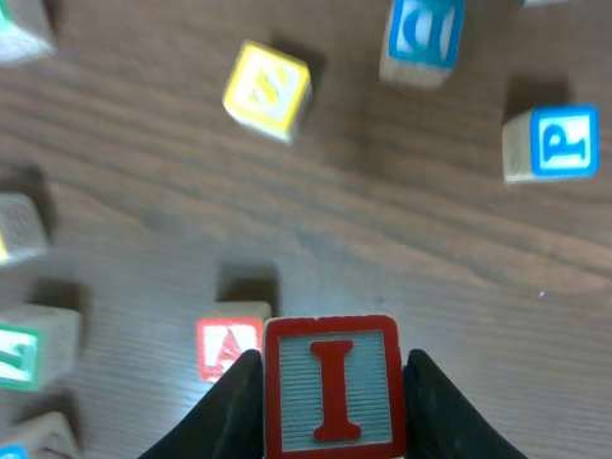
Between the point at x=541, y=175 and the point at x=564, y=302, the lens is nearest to the point at x=541, y=175.
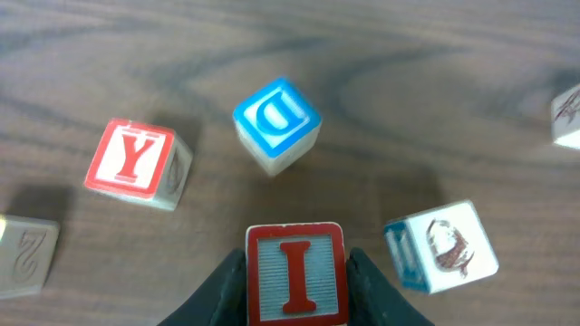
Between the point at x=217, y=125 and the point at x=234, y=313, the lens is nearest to the point at x=234, y=313.
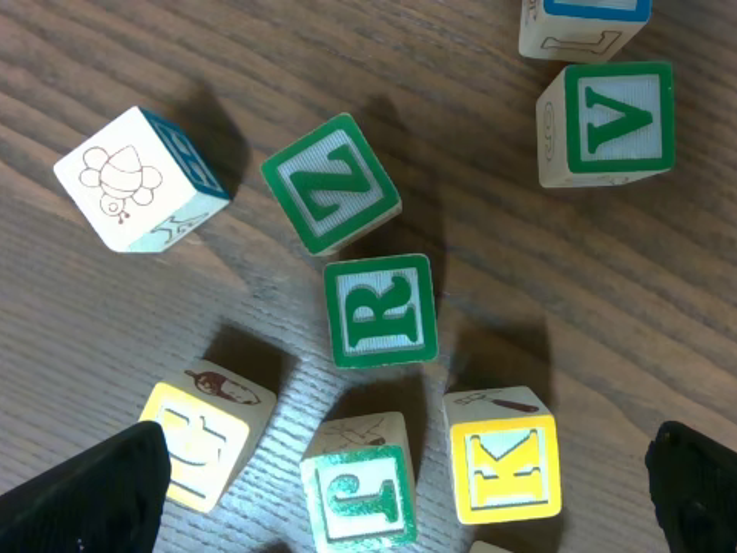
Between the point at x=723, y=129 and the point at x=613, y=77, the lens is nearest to the point at x=613, y=77.
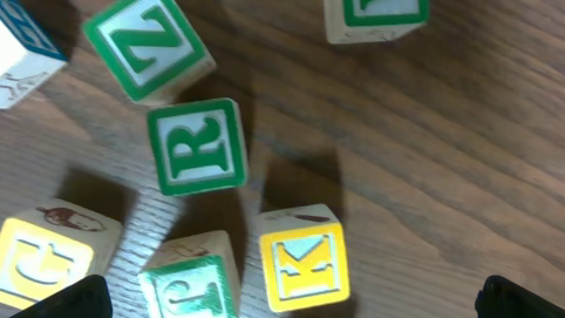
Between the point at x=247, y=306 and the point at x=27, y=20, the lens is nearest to the point at x=27, y=20.
